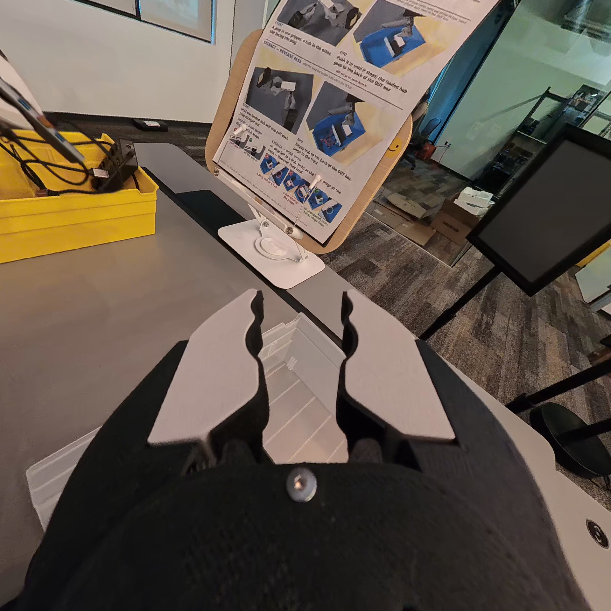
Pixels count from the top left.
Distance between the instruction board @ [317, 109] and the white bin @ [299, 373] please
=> Close to 40.1cm.
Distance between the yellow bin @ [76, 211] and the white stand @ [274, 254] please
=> Close to 33.6cm.
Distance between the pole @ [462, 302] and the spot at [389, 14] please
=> Close to 74.3cm.
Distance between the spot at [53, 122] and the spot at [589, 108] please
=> Close to 722.2cm.
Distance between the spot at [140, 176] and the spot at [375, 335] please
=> Close to 55.3cm.
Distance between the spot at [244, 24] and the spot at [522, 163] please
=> Close to 534.8cm.
